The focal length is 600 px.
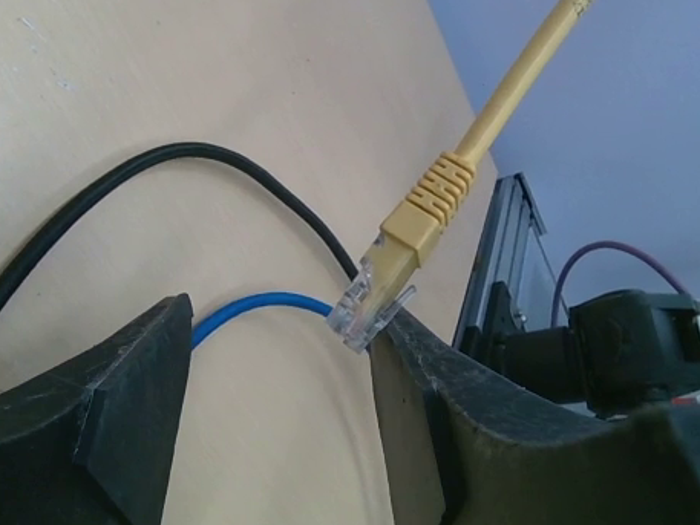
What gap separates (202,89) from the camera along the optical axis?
26.5 cm

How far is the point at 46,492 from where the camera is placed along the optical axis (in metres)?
0.064

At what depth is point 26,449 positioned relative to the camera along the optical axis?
59mm

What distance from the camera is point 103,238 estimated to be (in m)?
0.200

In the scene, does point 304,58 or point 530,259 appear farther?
point 530,259

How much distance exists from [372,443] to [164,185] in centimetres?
18.3

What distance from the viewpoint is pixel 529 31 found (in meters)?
0.656

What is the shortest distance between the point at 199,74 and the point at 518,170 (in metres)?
0.559

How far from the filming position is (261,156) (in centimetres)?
29.5

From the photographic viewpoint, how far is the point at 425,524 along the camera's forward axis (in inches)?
3.25

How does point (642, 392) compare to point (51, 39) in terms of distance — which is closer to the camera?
point (51, 39)

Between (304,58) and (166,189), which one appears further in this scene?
(304,58)

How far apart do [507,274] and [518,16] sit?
0.918 ft

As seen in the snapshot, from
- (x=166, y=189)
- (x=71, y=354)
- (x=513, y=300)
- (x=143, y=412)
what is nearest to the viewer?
(x=143, y=412)

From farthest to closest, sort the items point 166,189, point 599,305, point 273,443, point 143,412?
point 599,305 → point 273,443 → point 166,189 → point 143,412

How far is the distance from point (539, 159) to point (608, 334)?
34.3cm

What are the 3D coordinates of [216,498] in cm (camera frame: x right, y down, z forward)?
(-5.0, 8.7, 22.2)

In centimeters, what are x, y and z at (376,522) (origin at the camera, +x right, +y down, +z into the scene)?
(1.3, 13.4, 31.6)

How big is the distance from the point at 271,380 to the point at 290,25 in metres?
0.212

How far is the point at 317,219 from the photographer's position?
30.9 cm

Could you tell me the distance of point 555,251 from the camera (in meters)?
0.802

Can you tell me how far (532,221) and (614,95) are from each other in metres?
0.180

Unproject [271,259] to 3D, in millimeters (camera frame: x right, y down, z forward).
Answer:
(-37, -2, 284)
